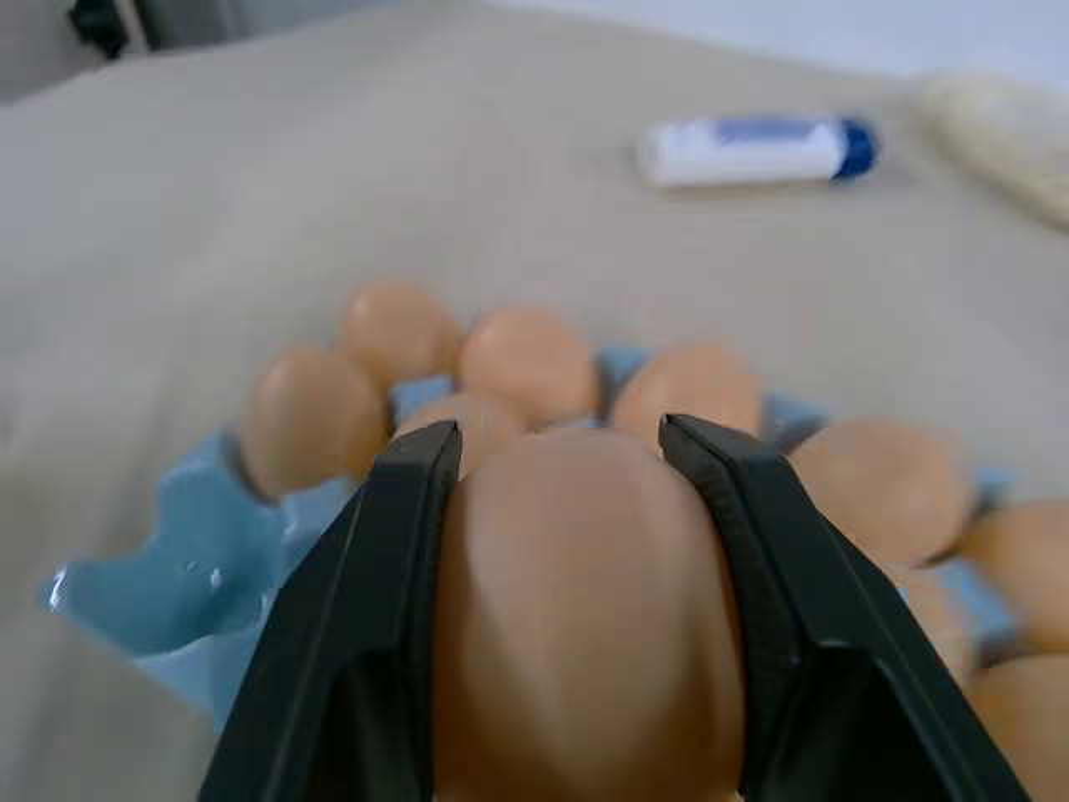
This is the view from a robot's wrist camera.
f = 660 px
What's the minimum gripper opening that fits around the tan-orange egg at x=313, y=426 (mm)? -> about 42 mm
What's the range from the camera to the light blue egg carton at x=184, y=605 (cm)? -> about 17.3 cm
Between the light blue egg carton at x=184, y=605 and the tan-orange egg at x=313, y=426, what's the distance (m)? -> about 0.057 m
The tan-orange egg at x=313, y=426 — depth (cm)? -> about 18.7 cm
